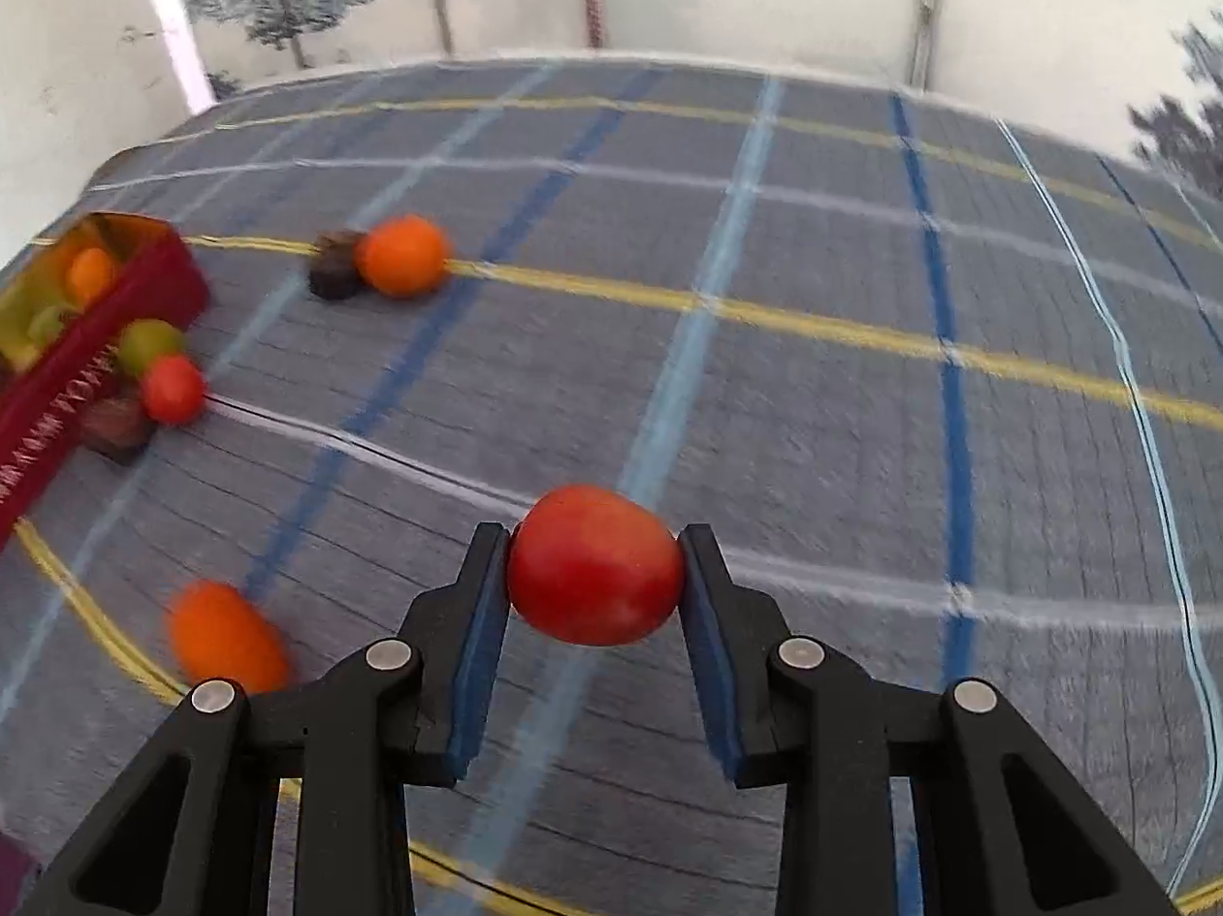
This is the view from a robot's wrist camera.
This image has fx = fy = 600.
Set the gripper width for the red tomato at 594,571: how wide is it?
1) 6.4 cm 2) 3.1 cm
2
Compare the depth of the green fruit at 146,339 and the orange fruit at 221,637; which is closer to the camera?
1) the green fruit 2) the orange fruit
2
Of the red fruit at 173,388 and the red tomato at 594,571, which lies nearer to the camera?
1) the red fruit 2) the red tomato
2
